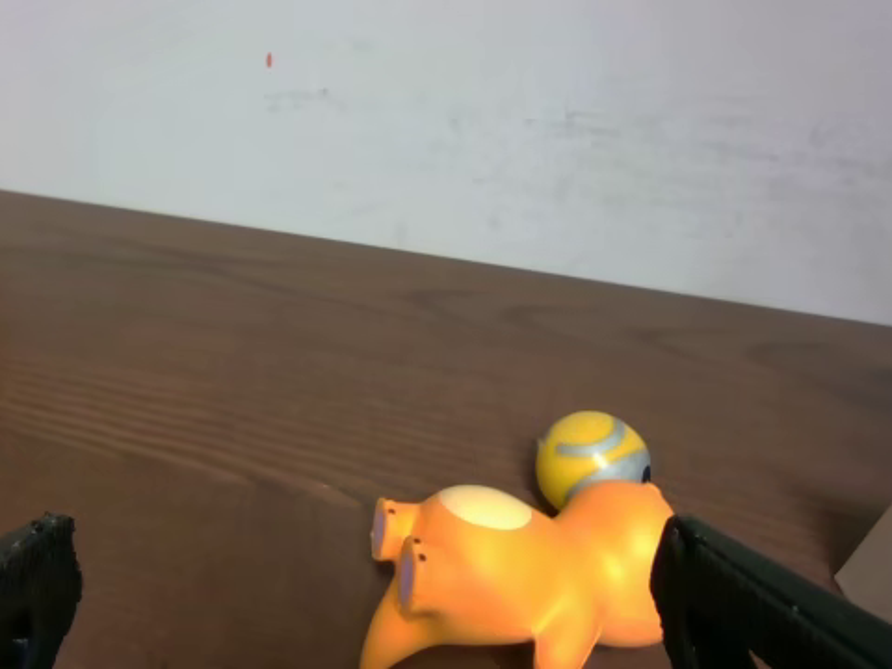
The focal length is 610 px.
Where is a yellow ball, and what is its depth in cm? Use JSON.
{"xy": [595, 452], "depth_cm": 29.9}
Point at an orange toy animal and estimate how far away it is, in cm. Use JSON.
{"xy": [511, 577], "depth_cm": 22.0}
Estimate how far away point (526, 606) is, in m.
0.22
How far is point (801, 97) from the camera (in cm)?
48.6
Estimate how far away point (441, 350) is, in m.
0.47
